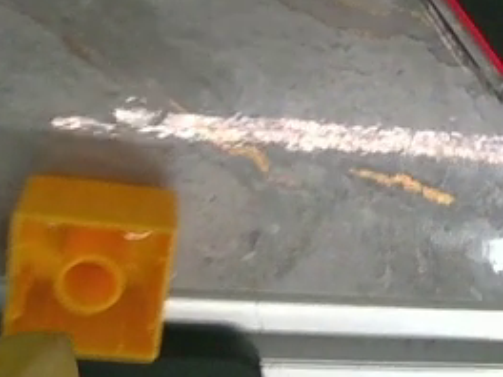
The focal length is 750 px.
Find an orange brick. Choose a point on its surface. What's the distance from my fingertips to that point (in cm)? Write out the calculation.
Where the fingertips would meet: pixel (311, 369), depth ≈ 9.3 cm
Orange brick: pixel (90, 263), depth ≈ 15.4 cm
Ahead = object depth − fingertip depth = 15.4 − 9.3 = 6.1 cm
Right of the fingertips ≈ -4.5 cm
Down from the fingertips ≈ 0.1 cm
Straight-line distance = √(ahead² + right² + down²) = √(6.1² + (-4.5)² + 0.1²) = 7.6 cm
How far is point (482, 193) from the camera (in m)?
0.184
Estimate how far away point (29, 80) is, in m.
0.158
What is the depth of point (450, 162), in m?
0.180
